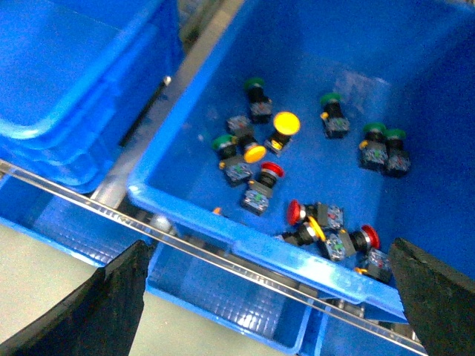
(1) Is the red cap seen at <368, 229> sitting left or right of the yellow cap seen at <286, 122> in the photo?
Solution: right
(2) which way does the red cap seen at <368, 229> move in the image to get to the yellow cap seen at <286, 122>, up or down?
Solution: up
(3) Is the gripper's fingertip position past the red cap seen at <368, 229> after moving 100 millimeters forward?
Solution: no
